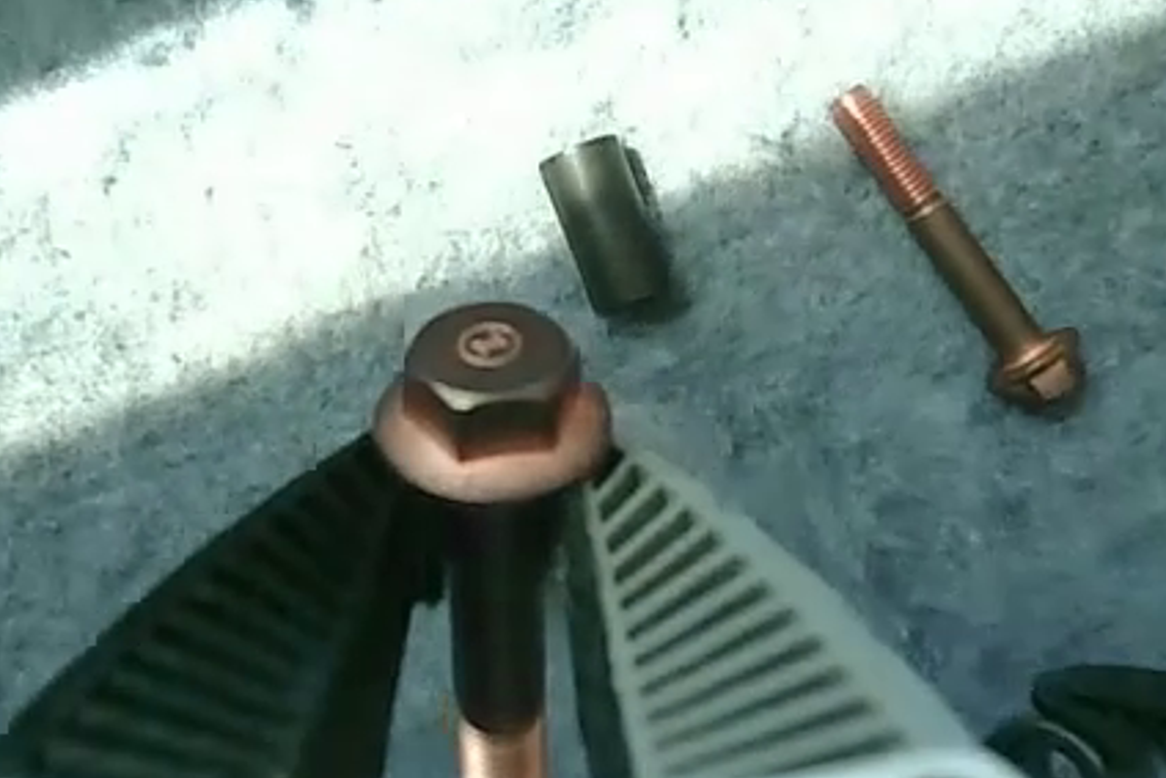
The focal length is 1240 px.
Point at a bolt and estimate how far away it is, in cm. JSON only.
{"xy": [1040, 375], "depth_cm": 25.1}
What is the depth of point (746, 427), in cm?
26.2
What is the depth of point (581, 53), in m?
0.264
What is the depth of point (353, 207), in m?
0.270
